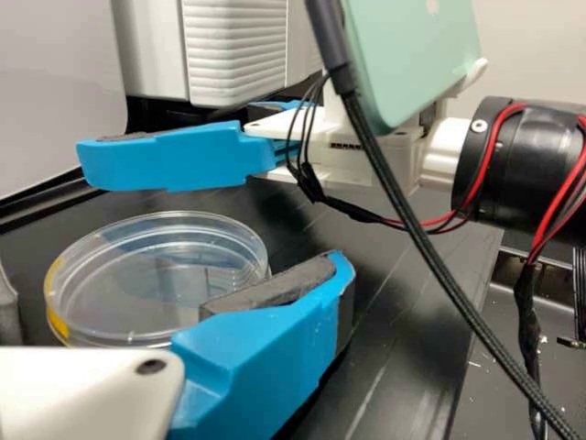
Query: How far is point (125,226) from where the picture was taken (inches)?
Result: 8.6
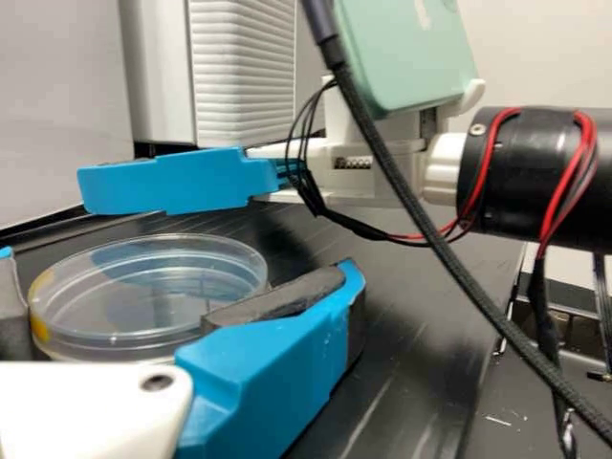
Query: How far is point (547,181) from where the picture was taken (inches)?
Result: 6.4
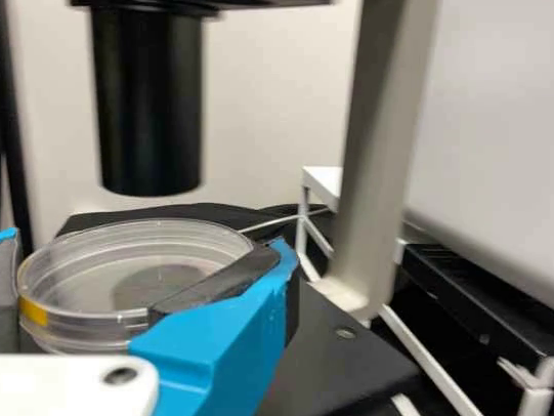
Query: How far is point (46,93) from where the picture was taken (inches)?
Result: 32.8
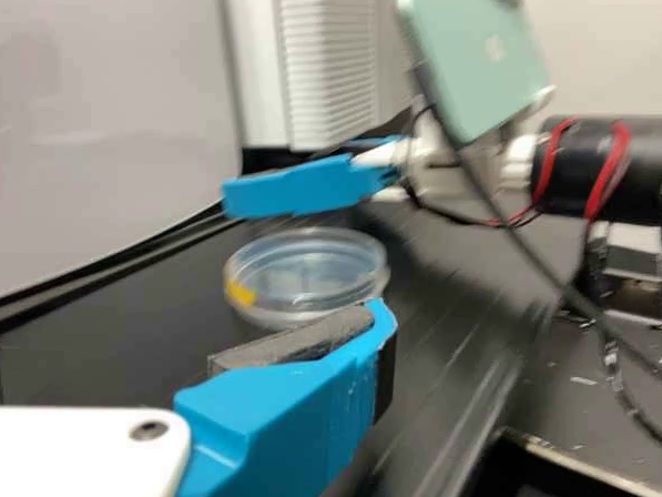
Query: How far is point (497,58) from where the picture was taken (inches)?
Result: 10.8
